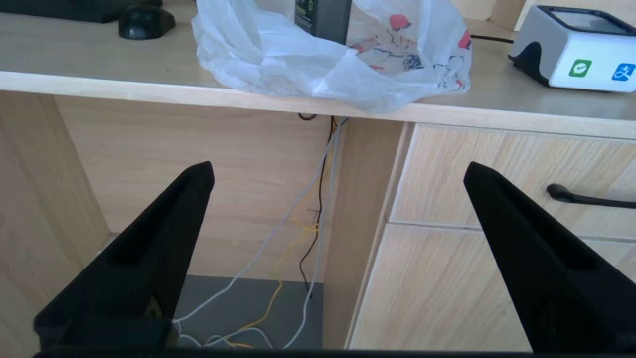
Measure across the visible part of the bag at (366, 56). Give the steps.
Real size: about 28.7 cm
Edges: (198, 56), (471, 56)
Size in the image = 471 - 198 = 273 px
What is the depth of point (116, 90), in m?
0.302
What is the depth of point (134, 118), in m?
0.824
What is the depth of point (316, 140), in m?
0.836
